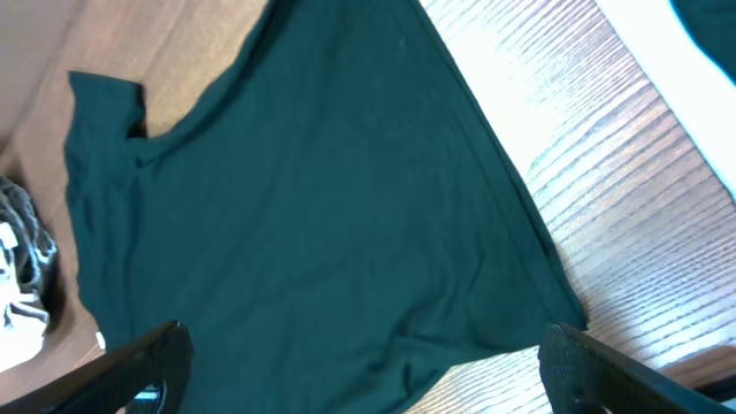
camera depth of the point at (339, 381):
39.5 centimeters
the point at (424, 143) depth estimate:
33.4 centimeters
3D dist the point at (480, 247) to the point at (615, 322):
11.5 centimeters
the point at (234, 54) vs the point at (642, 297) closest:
The point at (642, 297)
